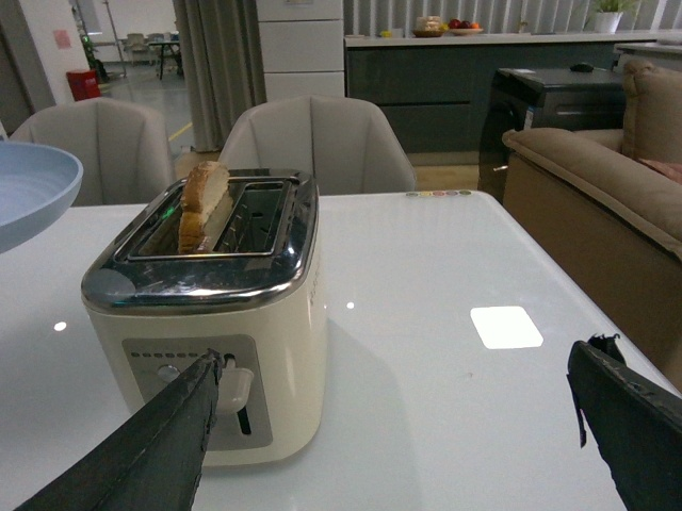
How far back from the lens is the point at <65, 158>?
Depth: 29.6 centimeters.
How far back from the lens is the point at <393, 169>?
Depth: 98.5 centimeters.
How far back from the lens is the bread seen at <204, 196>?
Depth: 32.8 centimeters.
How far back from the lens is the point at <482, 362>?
Depth: 46.4 centimeters.
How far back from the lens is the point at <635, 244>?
Depth: 102.9 centimeters.
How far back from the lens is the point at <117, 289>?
Depth: 25.8 centimeters.
